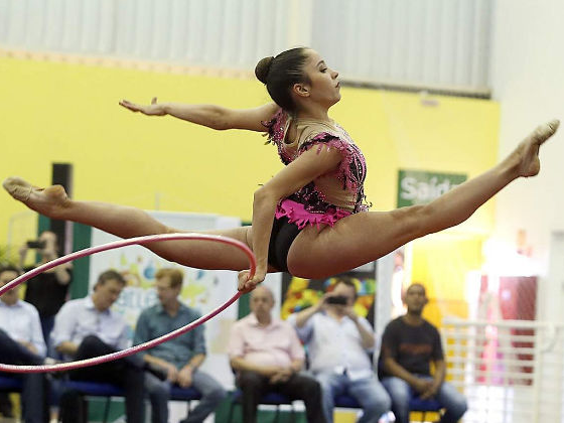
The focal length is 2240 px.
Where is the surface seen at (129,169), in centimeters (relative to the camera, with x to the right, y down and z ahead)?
(-172, -47, 2512)

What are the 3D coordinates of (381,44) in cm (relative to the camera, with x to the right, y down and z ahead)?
(125, -211, 2827)

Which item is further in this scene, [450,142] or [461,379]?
[450,142]

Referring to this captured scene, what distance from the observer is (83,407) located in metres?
16.5

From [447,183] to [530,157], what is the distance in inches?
724

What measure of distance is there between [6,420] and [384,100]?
726cm

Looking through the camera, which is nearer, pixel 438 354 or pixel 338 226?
pixel 338 226

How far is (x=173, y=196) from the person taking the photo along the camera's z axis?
25.2 m

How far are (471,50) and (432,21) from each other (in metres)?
0.72

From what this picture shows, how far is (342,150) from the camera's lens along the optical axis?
26.7 ft

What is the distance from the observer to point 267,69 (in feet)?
28.1

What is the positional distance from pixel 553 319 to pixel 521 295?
95cm

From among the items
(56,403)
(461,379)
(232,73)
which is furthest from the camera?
(232,73)

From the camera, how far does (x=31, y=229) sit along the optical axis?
24022mm

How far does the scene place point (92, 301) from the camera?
55.1ft

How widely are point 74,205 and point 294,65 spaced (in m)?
1.02

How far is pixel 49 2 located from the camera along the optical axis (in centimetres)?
2640

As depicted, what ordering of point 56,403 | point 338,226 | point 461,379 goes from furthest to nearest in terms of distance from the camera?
point 461,379 → point 56,403 → point 338,226

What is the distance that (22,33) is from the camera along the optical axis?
26.2m

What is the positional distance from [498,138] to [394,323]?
1015 centimetres

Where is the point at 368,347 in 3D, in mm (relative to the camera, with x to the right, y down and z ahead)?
(687, 1089, 17864)

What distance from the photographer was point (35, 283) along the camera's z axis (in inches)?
738
